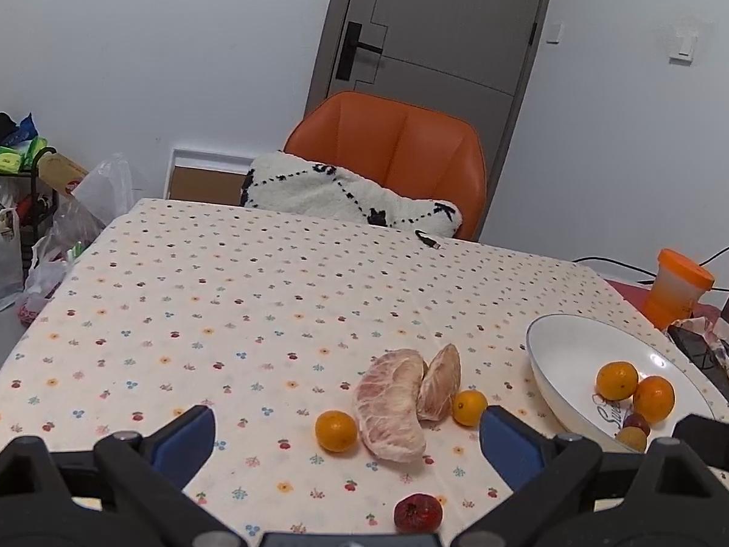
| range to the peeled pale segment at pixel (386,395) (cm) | 27 |
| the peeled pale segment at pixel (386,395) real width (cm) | 4 |
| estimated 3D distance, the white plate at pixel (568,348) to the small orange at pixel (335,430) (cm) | 26 |
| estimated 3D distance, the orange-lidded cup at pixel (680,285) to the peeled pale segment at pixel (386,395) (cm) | 52 |
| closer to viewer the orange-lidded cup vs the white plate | white plate |
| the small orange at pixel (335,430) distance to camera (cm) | 25 |
